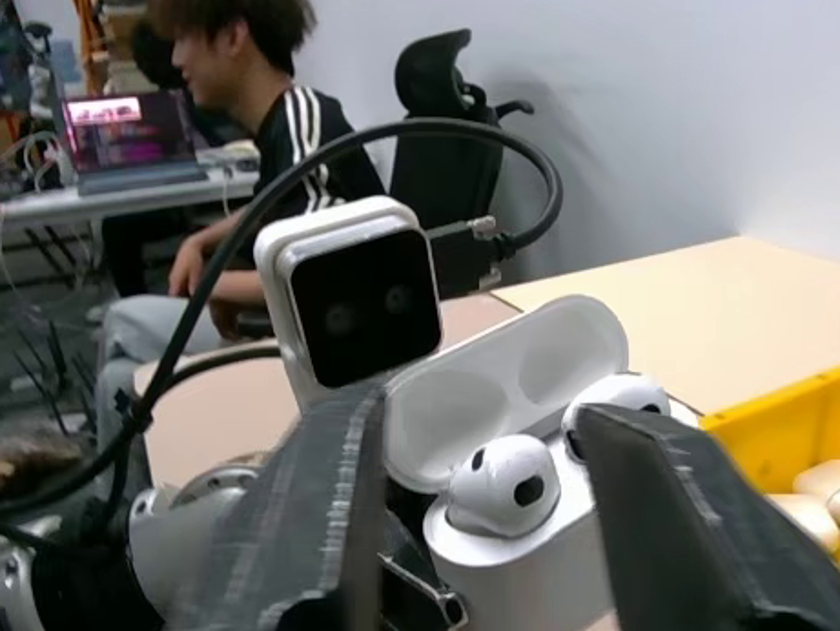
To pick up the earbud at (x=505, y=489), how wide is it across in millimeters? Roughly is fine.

I'd put it at 26 mm.

